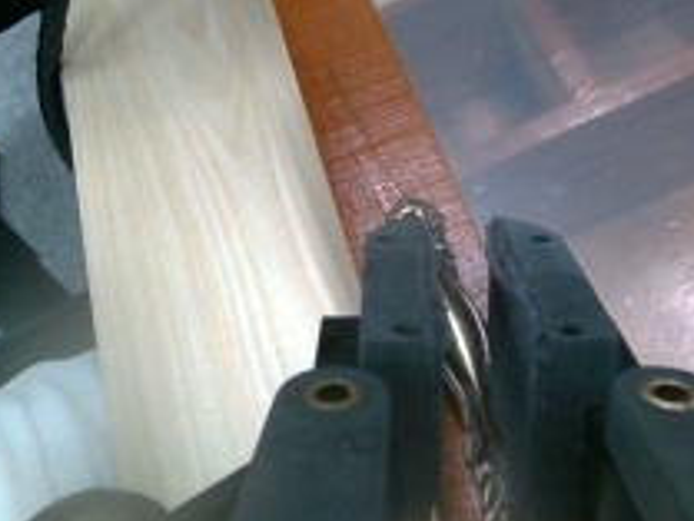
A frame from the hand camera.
<question>Given 0.15 m, is the spot at pixel (200, 273) nearer the camera than that?</question>
<answer>nope</answer>
<question>Distance, the spot at pixel (167, 111) to the spot at pixel (313, 190) (meters)? Answer in a sentence.</question>
<answer>It comes to 0.092 m.</answer>
<question>In the actual world, the spot at pixel (18, 34) is how far from the spot at pixel (14, 240) (meters)? Tell me briefly.</question>
<answer>About 1.750 m apart.</answer>
<question>How far is the spot at pixel (237, 14) from me, looking through this camera (meters)? Answer in a sentence.</question>
<answer>The depth is 0.331 m.</answer>
<question>Answer this for the image: the spot at pixel (313, 190) closer to the camera than the spot at pixel (18, 34)?</question>
<answer>yep</answer>
<question>What distance separates the spot at pixel (137, 472) from the camera (meters)? Tell me briefly.</question>
<answer>Depth: 0.237 m.</answer>
<question>Taking the spot at pixel (167, 111) as the closer one, how much farther is the spot at pixel (14, 240) (meters)? Tell me briefly.</question>
<answer>About 0.191 m.</answer>
